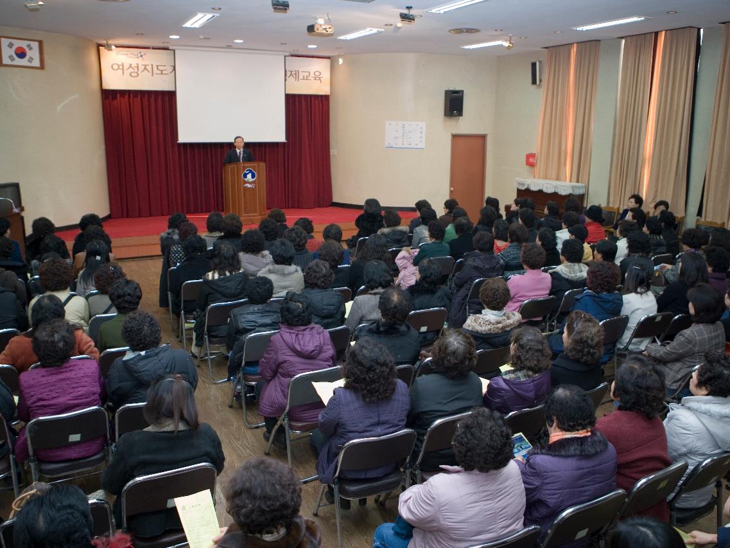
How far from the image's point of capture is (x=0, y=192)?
374 inches

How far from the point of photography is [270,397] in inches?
160

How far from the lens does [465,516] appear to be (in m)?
2.35

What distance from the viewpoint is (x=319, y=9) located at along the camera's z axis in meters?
8.15

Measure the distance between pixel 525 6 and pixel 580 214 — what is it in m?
2.88

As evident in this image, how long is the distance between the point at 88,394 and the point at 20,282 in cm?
258

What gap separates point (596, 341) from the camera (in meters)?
3.57

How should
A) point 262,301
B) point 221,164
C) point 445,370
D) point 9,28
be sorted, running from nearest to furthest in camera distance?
point 445,370
point 262,301
point 9,28
point 221,164

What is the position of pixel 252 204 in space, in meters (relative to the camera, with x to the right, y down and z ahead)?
(-2.09, -1.28, 11.44)

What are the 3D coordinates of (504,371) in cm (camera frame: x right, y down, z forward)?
(81, 57, 359)

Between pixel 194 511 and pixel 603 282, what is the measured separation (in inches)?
144

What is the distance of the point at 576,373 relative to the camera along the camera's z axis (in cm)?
365

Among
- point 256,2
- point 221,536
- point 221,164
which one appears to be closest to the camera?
point 221,536

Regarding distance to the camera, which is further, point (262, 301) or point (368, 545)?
point (262, 301)

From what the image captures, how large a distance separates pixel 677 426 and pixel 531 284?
2.51 meters

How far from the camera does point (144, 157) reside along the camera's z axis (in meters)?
12.7

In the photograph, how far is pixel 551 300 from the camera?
17.8 feet

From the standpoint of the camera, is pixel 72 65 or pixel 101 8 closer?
pixel 101 8

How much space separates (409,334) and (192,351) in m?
2.77

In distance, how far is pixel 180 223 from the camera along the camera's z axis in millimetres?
7622

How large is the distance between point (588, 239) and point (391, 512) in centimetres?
538

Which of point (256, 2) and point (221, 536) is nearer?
point (221, 536)

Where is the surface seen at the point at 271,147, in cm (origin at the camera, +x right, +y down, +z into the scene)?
(-211, -287, 1408)
